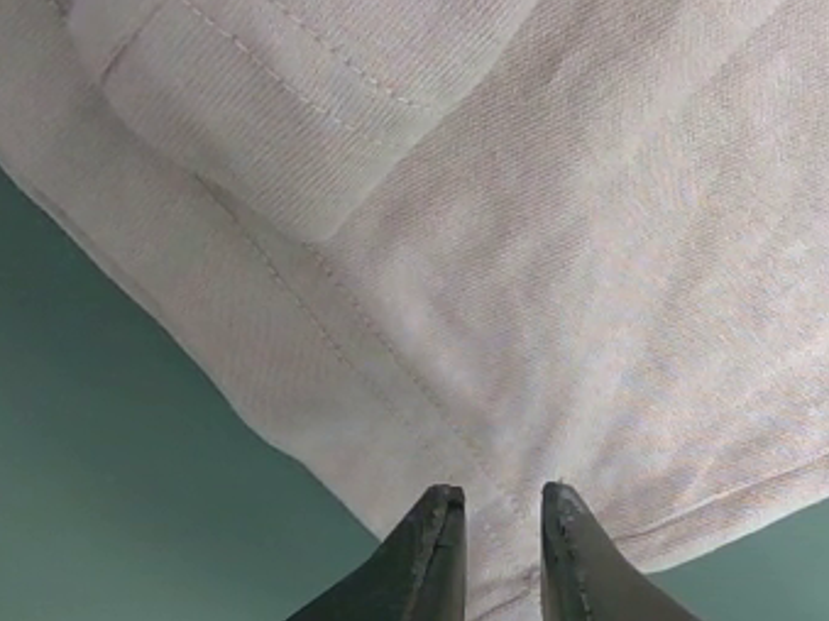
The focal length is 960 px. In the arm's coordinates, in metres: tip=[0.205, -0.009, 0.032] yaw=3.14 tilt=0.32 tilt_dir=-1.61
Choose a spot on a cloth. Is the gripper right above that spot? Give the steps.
Cloth: at (673, 155)
Spot straight below the gripper: (500, 431)
Gap right in the picture: about 0.027 m
Gap up in the picture: about 0.049 m
Picture right, in the arm's axes = (cos(yaw), sin(yaw)) = (cos(3.14), sin(3.14)) = (-1.000, 0.002)
Picture up, in the arm's axes = (-sin(yaw), cos(yaw)) = (-0.002, -1.000)
Move = gap right * picture right + gap up * picture up = 0.027 * (-1.000, 0.002) + 0.049 * (-0.002, -1.000) = (-0.027, -0.049) m
New position = tip + move = (0.205, -0.009) + (-0.027, -0.049) = (0.178, -0.058) m
Distance to move = sqrt((-0.027)^2 + (-0.049)^2) = 0.056 m
Lined up (within 0.02 m)? 0.056 >= 0.02, so no
